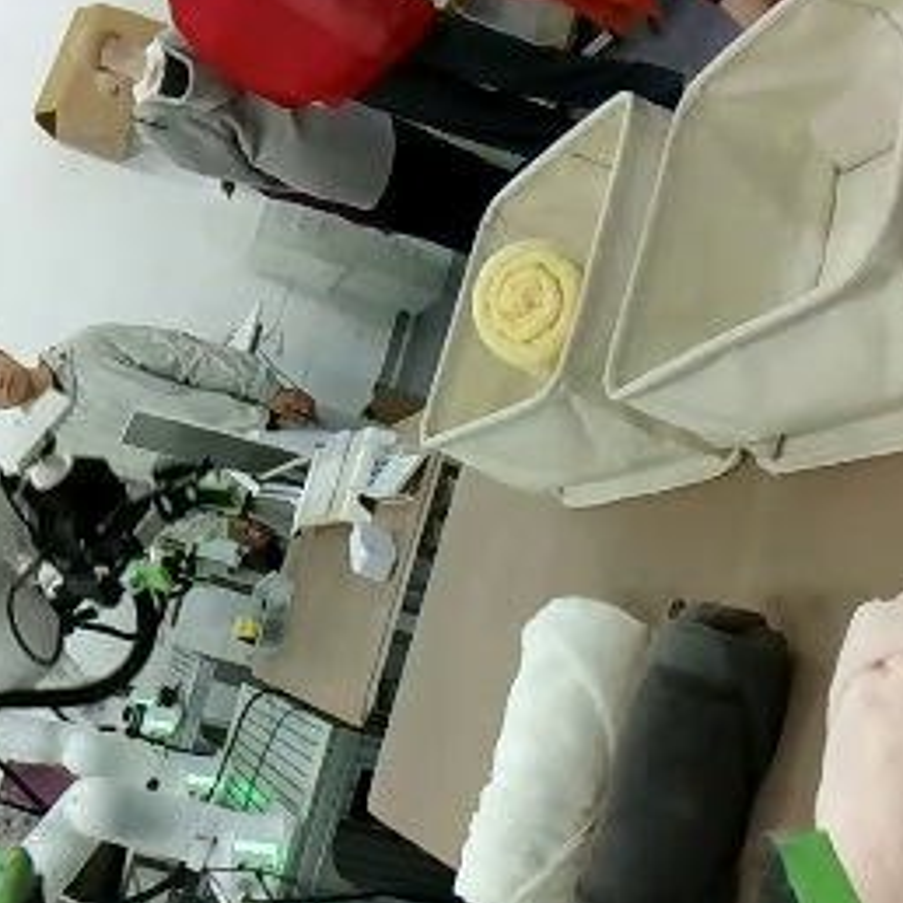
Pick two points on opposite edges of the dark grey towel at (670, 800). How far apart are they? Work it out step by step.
Physical size ≈ 7.6 cm
Edge pixels: (609, 784), (748, 821)
Apparent size = √((748 - 609)² + (821 - 784)²) = 144 px
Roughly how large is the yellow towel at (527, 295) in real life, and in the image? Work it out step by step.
Physical size ≈ 7.8 cm
Edge pixels: (502, 358), (548, 244)
Apparent size = √((548 - 502)² + (358 - 244)²) = 123 px
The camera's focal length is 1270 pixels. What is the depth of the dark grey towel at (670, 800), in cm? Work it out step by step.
Distance from the camera = focal length × physical size / apparent size = 1270 × 7.6 / 144 = 67.0 cm
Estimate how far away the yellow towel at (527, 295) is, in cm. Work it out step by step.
Distance from the camera = focal length × physical size / apparent size = 1270 × 7.8 / 123 = 80.5 cm
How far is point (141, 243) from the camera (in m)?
4.621
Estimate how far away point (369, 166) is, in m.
3.537
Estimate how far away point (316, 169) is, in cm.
351.5
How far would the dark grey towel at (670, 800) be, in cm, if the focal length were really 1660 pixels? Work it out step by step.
Distance from the camera = focal length × physical size / apparent size = 1660 × 7.6 / 144 = 87.6 cm
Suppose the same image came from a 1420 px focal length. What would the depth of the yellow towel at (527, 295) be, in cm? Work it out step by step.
Distance from the camera = focal length × physical size / apparent size = 1420 × 7.8 / 123 = 90.0 cm
